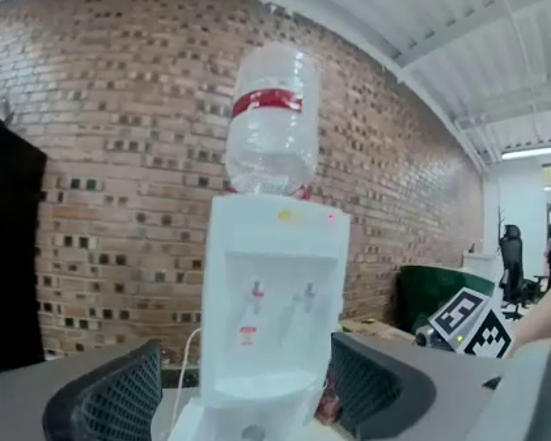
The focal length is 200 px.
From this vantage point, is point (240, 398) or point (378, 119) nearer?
point (240, 398)

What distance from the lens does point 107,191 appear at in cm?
64.0

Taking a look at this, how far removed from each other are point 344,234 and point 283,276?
0.164 m

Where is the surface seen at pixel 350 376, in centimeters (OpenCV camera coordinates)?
(3.5, 6.8, 7.0)

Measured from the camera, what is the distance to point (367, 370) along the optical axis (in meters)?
0.062

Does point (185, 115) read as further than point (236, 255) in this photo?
Yes

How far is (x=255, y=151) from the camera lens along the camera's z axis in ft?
1.474

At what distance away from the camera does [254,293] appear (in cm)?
34.4

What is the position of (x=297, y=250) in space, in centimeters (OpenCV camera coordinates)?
(4.4, 5.8, 38.0)

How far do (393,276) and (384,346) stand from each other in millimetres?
1670

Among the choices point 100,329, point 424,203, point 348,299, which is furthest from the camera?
point 424,203

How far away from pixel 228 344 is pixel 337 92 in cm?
151.9

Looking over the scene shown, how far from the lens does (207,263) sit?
32.8 cm

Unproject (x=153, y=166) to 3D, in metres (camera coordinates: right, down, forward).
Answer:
(-0.502, -0.237, 0.730)

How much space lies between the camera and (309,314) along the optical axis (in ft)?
1.300

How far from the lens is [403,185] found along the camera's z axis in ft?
4.978

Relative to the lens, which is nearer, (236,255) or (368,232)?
(236,255)

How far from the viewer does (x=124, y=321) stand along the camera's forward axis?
63.0 cm

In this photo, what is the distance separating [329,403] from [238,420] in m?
0.518

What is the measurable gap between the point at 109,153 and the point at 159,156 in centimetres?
21.7

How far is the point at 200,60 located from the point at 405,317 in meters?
2.101

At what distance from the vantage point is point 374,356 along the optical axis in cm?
6.2

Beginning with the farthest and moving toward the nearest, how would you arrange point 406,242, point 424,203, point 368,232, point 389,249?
point 424,203
point 406,242
point 389,249
point 368,232
